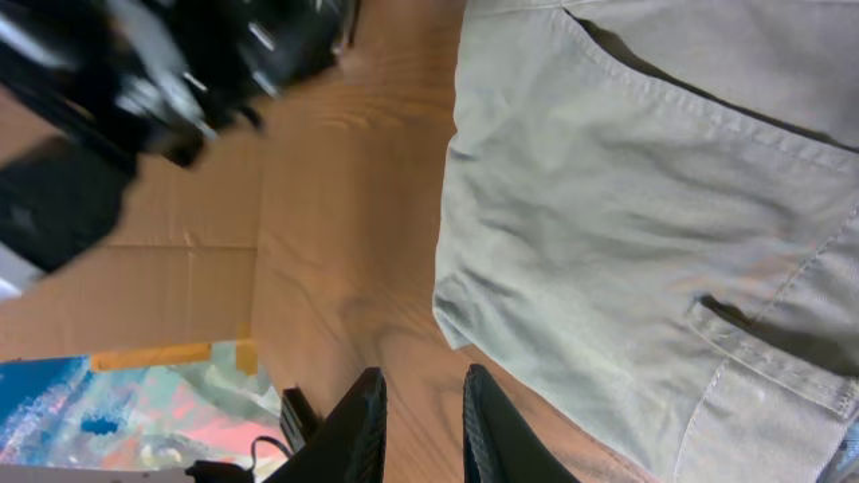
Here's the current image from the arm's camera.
would 6 cm of forward travel leave the gripper short of the cloth at (648, 263)
yep
How far to the side of the end effector does the cloth at (648, 263) lie? Roughly is fine.
9 cm right
